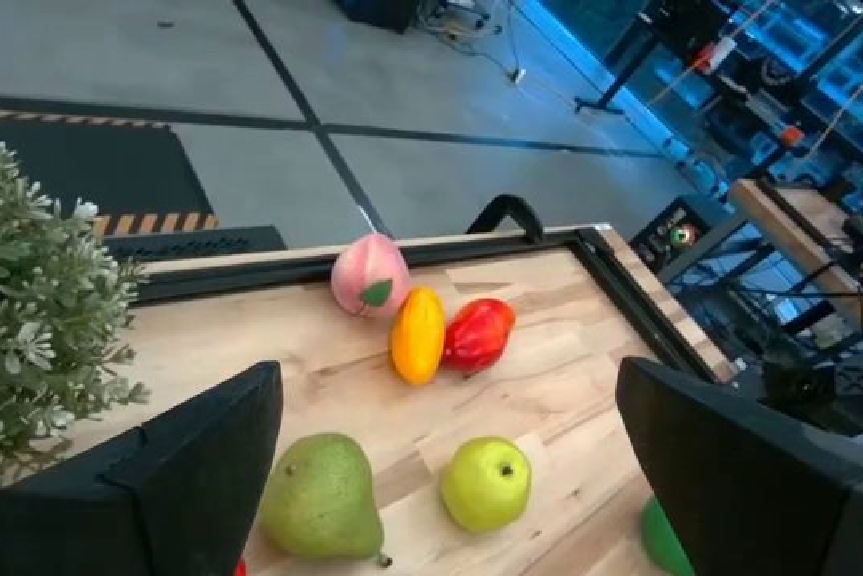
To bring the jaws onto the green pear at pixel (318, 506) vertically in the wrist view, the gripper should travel 0.184 m down.
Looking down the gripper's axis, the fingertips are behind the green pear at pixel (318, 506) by 0.166 m.
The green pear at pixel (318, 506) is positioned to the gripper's left.
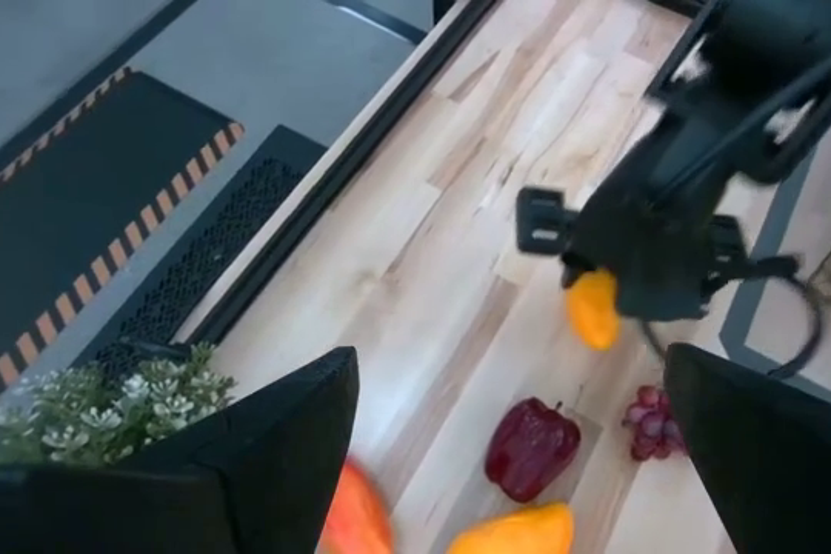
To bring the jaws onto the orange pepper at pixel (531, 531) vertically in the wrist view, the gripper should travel 0.266 m down.
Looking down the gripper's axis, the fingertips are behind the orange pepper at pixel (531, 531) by 0.207 m.
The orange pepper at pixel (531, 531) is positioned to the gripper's right.
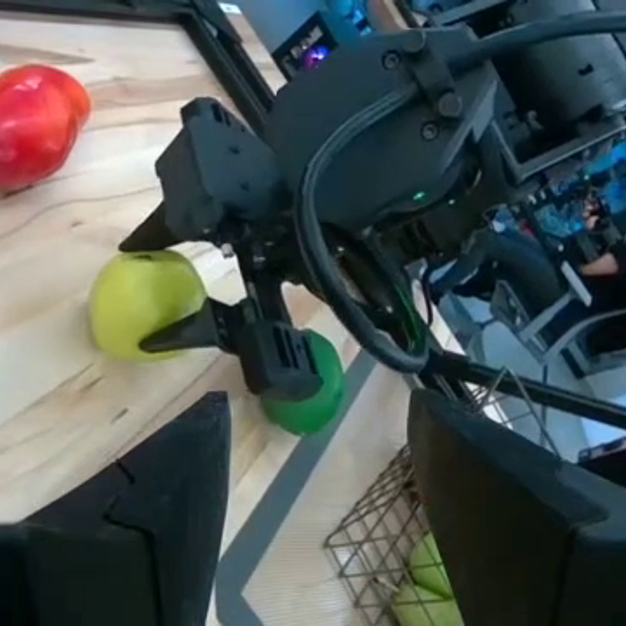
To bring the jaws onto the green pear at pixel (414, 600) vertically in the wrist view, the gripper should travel 0.323 m down.
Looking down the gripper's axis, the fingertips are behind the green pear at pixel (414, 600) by 0.261 m.
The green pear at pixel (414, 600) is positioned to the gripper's right.
